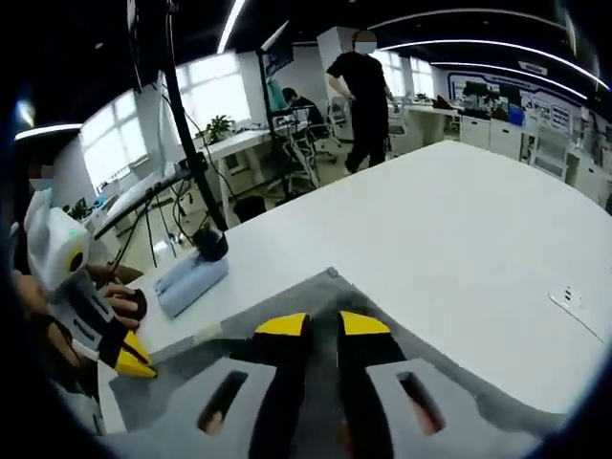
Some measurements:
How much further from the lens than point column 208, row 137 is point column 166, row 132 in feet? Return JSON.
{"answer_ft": 1.9}
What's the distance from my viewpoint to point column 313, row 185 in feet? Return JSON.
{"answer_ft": 7.2}
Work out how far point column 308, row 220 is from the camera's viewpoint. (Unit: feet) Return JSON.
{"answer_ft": 1.1}
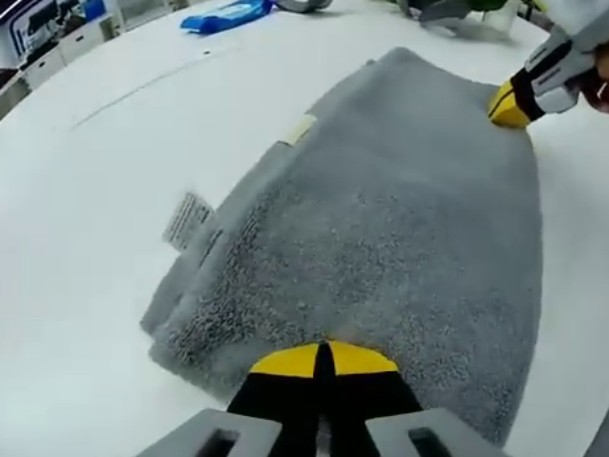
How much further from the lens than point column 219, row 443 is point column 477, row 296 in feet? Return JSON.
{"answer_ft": 0.2}
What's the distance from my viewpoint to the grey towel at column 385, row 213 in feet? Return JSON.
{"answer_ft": 0.5}
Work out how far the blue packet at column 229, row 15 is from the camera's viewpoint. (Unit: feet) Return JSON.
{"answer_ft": 1.3}
